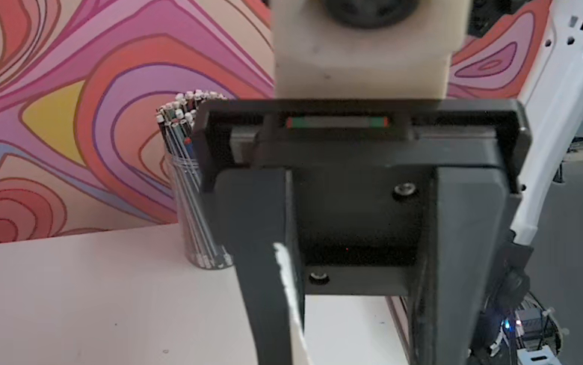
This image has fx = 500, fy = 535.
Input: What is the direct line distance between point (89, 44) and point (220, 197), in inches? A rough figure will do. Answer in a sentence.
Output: Point (220, 197) lies at a distance from point (89, 44) of about 22 inches.
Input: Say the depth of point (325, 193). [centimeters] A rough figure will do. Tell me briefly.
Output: The depth of point (325, 193) is 15 centimeters.
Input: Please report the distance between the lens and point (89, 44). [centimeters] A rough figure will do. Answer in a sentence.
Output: From the viewpoint of this photo, point (89, 44) is 63 centimeters away.
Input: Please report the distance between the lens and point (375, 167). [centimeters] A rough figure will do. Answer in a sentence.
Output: From where the picture was taken, point (375, 167) is about 14 centimeters away.
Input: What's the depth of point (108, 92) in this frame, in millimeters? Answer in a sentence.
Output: Seen from the camera, point (108, 92) lies at a depth of 660 millimeters.
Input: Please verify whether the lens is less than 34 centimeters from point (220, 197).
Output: yes
